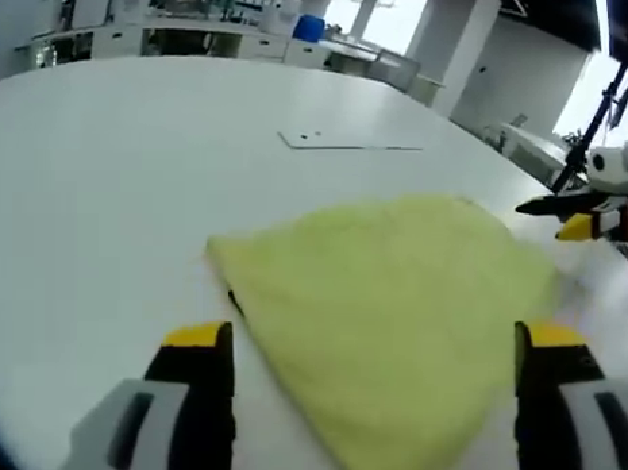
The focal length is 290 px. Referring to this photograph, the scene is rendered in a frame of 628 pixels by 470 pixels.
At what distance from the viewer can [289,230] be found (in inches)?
9.43

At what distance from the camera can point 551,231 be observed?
40.1cm

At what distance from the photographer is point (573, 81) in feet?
8.642

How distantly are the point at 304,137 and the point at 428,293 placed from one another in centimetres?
29.0

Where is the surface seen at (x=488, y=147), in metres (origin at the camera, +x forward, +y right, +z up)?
(0.754, 0.549, 0.274)

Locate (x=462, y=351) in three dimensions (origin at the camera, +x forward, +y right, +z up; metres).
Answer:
(0.179, 0.105, -0.091)

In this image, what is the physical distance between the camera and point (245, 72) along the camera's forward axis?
63.1 cm

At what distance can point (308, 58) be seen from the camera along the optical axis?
2134 millimetres

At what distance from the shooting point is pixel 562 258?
334 millimetres

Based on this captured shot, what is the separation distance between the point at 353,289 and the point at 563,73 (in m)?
5.388

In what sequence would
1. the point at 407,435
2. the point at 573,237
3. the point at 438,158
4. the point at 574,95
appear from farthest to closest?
the point at 574,95
the point at 438,158
the point at 573,237
the point at 407,435

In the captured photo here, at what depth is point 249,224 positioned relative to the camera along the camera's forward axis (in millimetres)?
241

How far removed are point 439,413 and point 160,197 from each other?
0.274 metres

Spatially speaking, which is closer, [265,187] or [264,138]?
[265,187]

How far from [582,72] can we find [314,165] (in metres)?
5.318

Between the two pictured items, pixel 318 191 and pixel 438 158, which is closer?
pixel 318 191

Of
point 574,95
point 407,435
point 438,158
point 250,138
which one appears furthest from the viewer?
point 574,95

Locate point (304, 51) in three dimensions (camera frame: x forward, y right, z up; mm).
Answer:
(2073, -147, 1535)

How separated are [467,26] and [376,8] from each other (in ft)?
9.390

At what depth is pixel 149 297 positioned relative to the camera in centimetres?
16.4

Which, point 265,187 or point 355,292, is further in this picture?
point 265,187

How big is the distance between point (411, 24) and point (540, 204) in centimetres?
595.2

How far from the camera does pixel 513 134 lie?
176.4 cm
